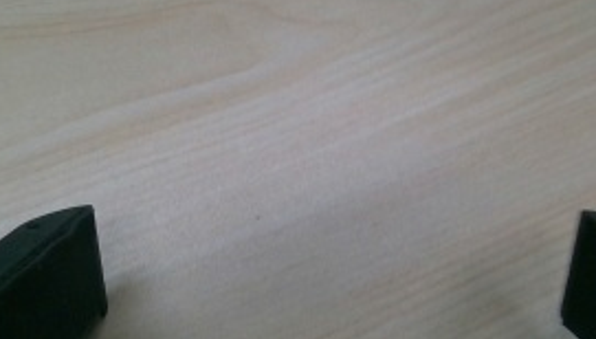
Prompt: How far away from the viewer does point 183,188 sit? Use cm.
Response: Looks like 11.1 centimeters.

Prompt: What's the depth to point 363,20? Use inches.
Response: Its depth is about 5.7 inches.

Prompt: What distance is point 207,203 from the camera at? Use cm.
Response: About 11.0 centimeters.

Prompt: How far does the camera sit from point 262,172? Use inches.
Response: That's 4.5 inches.

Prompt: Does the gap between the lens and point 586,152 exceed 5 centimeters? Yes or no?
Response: yes

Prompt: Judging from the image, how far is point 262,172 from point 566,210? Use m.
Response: Estimated: 0.075 meters.

